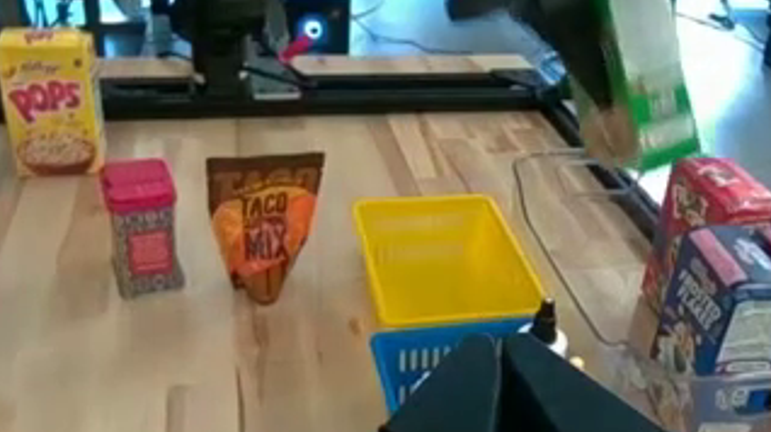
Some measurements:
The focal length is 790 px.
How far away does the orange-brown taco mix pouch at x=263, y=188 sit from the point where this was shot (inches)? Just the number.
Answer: 21.5
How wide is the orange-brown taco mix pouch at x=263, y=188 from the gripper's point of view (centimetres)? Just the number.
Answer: 6.7
